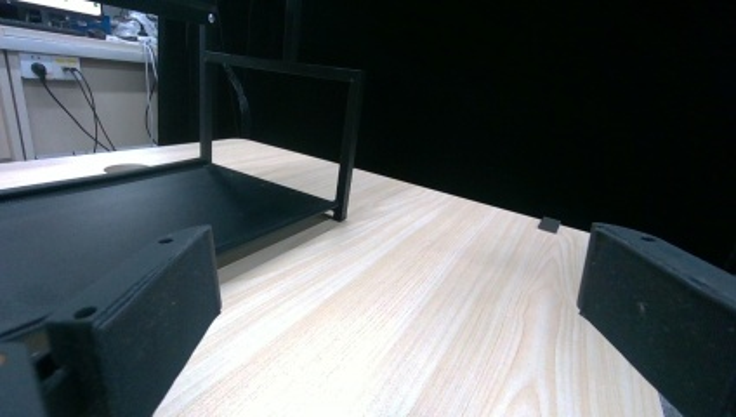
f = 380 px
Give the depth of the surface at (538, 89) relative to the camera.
About 90.9 cm
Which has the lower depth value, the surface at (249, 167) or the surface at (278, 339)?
The surface at (278, 339)
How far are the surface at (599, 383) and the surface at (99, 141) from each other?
About 181.4 cm
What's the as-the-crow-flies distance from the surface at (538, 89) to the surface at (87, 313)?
About 101.4 cm
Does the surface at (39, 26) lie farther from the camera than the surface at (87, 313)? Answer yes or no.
Yes
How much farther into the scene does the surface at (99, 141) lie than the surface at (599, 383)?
About 131.4 cm
